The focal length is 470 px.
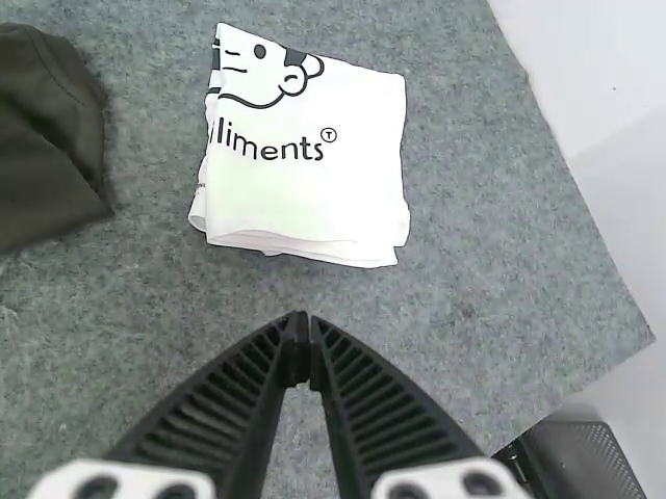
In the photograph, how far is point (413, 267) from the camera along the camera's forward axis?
1.211ft

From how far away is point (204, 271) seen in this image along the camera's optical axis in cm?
30.2

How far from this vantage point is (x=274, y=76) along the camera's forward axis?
34.5 cm

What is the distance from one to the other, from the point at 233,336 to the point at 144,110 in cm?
16.2

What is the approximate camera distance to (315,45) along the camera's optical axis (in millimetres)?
391

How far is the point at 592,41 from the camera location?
1.394 ft

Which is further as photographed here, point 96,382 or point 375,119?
point 375,119

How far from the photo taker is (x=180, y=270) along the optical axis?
29.5 centimetres

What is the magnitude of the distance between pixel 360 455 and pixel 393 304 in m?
0.271

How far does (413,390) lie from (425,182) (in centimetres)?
31.5

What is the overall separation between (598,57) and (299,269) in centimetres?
33.6

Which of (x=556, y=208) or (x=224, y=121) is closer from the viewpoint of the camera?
(x=224, y=121)

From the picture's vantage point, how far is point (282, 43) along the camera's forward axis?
0.378 meters

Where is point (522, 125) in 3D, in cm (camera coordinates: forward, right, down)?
(47.0, 18.0, -12.5)

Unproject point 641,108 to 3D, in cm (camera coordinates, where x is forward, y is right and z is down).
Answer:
(40.8, 25.9, -12.3)

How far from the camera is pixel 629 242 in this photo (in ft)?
1.503

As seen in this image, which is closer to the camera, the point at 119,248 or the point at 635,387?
the point at 119,248
